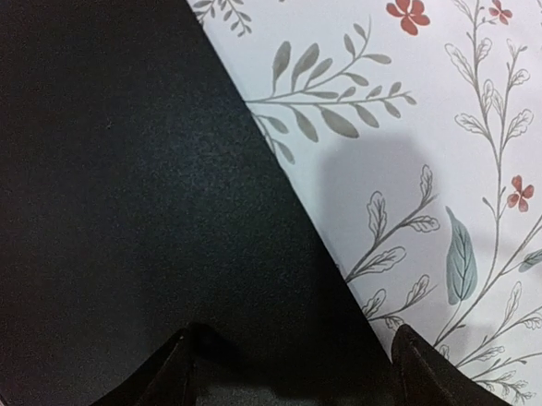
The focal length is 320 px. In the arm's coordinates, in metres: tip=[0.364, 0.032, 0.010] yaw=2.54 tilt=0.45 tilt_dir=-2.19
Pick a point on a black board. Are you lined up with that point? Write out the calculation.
Black board: pixel (112, 193)
Spot straight below the gripper: (293, 341)
Offset right in the picture ~ -0.061 m
Offset up in the picture ~ 0.050 m
Picture right, in the arm's axes = (cos(yaw), sin(yaw)) = (cos(2.54), sin(2.54)) = (-0.824, 0.566)
Picture up, in the arm's axes = (-sin(yaw), cos(yaw)) = (-0.566, -0.824)
Move = offset right * picture right + offset up * picture up = -0.061 * (-0.824, 0.566) + 0.050 * (-0.566, -0.824) = (0.022, -0.076) m
Target = tip + move = (0.364, 0.032) + (0.022, -0.076) = (0.386, -0.044) m
Length of the move = sqrt(0.022**2 + (-0.076)**2) = 0.079 m
Lined up (within 0.02 m)? 0.079 >= 0.02, so no
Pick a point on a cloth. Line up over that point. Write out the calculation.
Cloth: pixel (437, 147)
Spot straight below the gripper: (293, 341)
Offset right in the picture ~ 0.049 m
Offset up in the picture ~ 0.064 m
Picture right, in the arm's axes = (cos(yaw), sin(yaw)) = (cos(2.54), sin(2.54)) = (-0.824, 0.566)
Picture up, in the arm's axes = (-sin(yaw), cos(yaw)) = (-0.566, -0.824)
Move = offset right * picture right + offset up * picture up = 0.049 * (-0.824, 0.566) + 0.064 * (-0.566, -0.824) = (-0.077, -0.025) m
Target = tip + move = (0.364, 0.032) + (-0.077, -0.025) = (0.287, 0.007) m
Length of the move = sqrt((-0.077)**2 + (-0.025)**2) = 0.081 m
Already lined up (within 0.02 m)? 0.081 >= 0.02, so no
